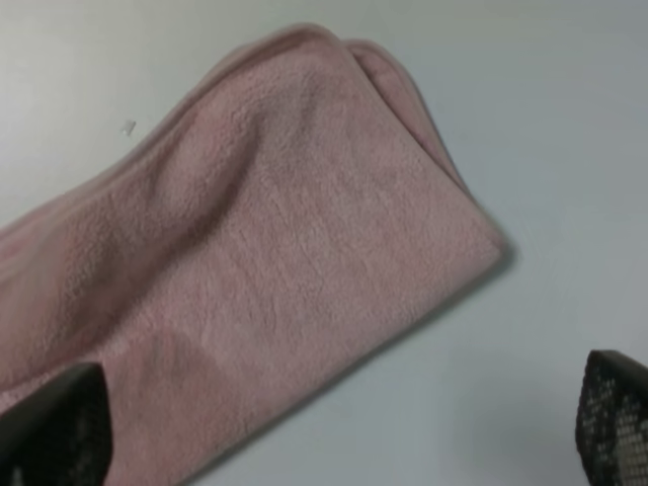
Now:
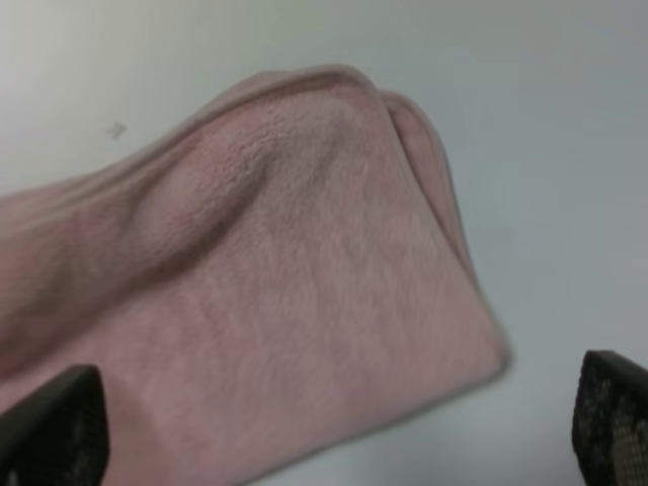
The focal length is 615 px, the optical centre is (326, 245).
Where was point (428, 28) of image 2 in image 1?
out of view
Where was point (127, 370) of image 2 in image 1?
[182, 323]
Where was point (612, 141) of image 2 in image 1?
[566, 37]
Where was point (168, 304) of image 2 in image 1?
[204, 262]
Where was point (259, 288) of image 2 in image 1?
[277, 233]
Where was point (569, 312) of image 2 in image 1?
[558, 199]
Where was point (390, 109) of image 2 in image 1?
[356, 55]
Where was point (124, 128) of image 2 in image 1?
[134, 123]
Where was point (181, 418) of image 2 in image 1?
[236, 355]
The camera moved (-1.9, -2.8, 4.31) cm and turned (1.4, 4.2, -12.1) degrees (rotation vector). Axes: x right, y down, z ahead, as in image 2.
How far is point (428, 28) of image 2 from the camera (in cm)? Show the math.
In image 1: out of view, so can't triangulate
Depth by eye: about 32.8 cm
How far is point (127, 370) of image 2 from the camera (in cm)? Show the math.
In image 1: (182, 323)
Lens distortion: small
With the camera's turn undone = (182, 323) rotated by (-1.4, -4.2, 12.1) degrees = (118, 302)
Parallax in y = 302 - 370 = -68 px
Pixels from centre = 302 - 245 = 57 px
Depth = (focal length * move down - pixels from centre * move ahead) / parallax = (615 * (-2.8) - 57 * 4.31) / (-68) = (-1722 - 245.67) / (-68) = -1967.67 / (-68) = 28.9 cm
